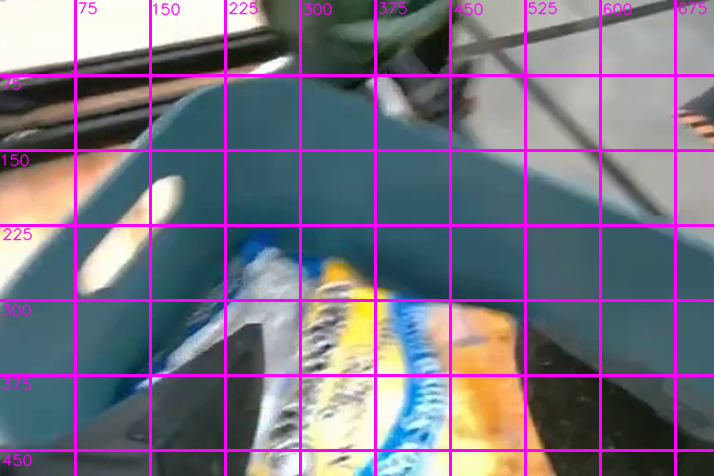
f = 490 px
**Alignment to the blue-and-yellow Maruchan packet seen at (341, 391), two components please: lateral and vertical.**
0.4 in to the left, 2.8 in down

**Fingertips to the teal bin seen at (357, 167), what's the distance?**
5.9 in

